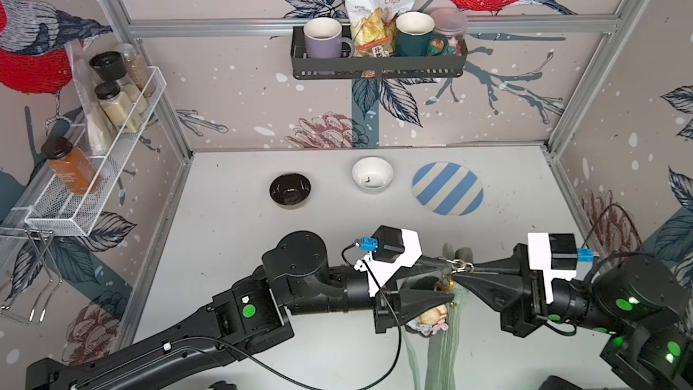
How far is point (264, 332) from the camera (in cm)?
44.3
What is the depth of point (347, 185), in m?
1.133
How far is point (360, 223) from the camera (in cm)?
108.5
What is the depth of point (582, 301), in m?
0.463
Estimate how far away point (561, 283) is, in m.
0.453
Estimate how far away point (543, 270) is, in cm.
42.2
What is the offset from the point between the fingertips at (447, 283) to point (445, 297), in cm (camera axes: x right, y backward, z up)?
-0.8, 2.3, -1.2
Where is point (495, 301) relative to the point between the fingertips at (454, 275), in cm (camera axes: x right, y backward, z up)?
5.3, -0.1, -3.4
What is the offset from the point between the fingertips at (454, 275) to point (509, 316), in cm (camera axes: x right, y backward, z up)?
6.6, 1.2, -4.8
